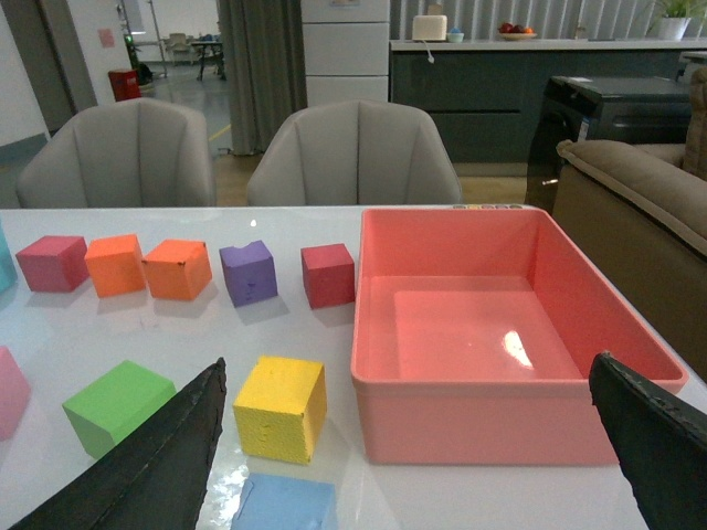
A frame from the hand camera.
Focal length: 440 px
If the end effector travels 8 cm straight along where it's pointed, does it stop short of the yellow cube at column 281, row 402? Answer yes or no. Yes
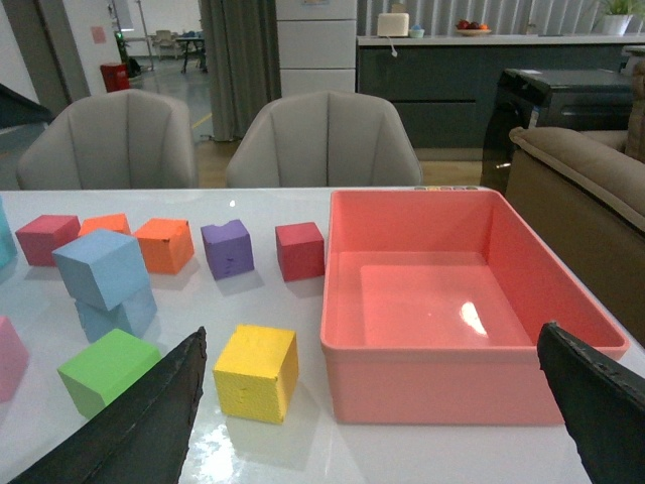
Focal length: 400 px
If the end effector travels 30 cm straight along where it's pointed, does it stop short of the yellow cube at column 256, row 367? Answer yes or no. No
